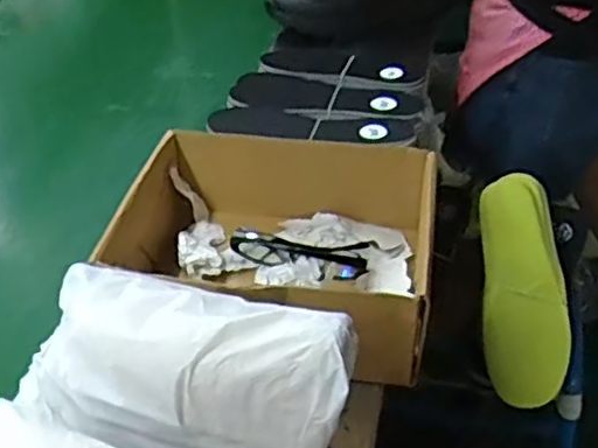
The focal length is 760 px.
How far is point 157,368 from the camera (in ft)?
1.565

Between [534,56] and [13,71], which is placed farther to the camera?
[13,71]

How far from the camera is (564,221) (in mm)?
1065

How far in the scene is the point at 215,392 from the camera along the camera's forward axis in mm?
479

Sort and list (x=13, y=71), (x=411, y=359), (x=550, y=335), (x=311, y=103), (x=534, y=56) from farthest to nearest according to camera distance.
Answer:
1. (x=13, y=71)
2. (x=534, y=56)
3. (x=550, y=335)
4. (x=311, y=103)
5. (x=411, y=359)

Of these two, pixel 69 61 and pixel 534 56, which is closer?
pixel 534 56

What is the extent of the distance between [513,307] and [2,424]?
65.2 centimetres

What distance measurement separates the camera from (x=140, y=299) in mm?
505

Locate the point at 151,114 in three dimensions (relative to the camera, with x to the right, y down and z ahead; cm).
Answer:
(-19.7, -14.5, 101.5)

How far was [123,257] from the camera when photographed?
636mm

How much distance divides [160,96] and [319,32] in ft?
0.846

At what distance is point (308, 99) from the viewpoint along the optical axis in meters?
0.818

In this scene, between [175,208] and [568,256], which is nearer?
[175,208]

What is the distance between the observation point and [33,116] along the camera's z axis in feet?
3.290

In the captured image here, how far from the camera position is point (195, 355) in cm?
47.1

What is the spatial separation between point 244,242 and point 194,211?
0.074 metres

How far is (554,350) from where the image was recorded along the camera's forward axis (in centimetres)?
89.4

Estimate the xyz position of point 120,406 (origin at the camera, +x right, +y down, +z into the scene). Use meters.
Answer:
(-0.116, 0.119, 0.491)

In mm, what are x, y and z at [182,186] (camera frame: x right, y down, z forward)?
(-115, -38, 755)

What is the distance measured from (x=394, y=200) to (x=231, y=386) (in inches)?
13.31

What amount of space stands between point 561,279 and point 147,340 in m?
0.634

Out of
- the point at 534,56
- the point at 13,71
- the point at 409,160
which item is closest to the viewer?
the point at 409,160
